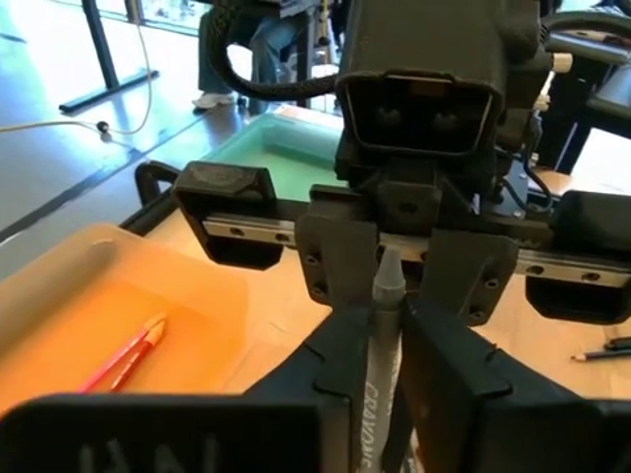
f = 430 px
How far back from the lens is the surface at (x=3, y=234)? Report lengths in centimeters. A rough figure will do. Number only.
190
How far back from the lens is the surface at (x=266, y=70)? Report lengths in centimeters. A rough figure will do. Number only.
252
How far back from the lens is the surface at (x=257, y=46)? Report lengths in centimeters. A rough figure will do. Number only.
246
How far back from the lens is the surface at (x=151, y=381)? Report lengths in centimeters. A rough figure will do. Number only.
38
